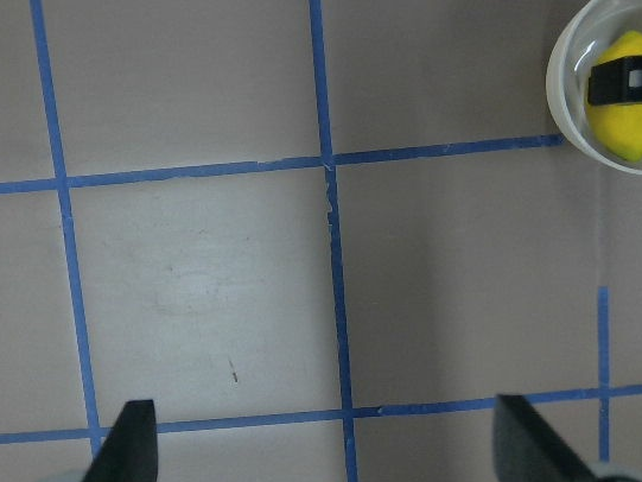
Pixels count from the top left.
Say whether the arm needs to shift left or right to align with the yellow lemon located at (624, 128). -> Right.
How far forward along the gripper's axis does the yellow lemon located at (624, 128) sit relative to the gripper's fingertips (cm)? -> 28.5 cm.
